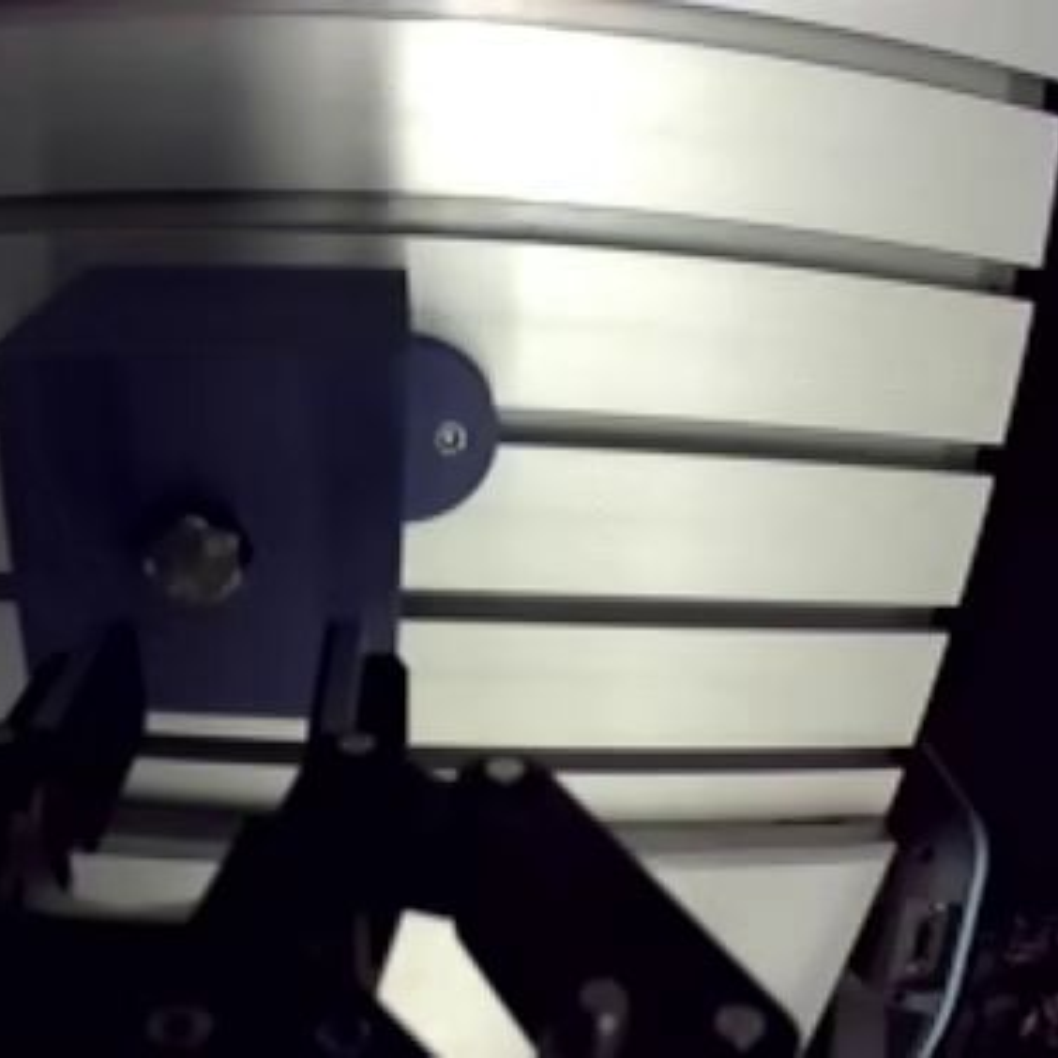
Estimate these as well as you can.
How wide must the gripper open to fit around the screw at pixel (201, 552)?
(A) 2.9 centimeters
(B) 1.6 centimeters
(B) 1.6 centimeters

